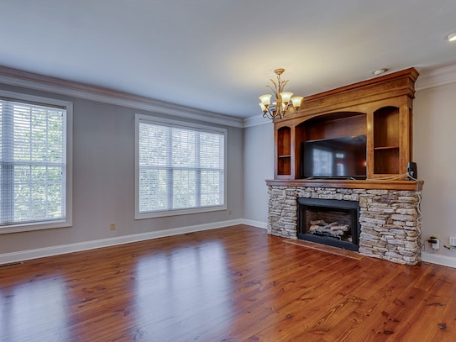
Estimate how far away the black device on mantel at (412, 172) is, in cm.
349.4
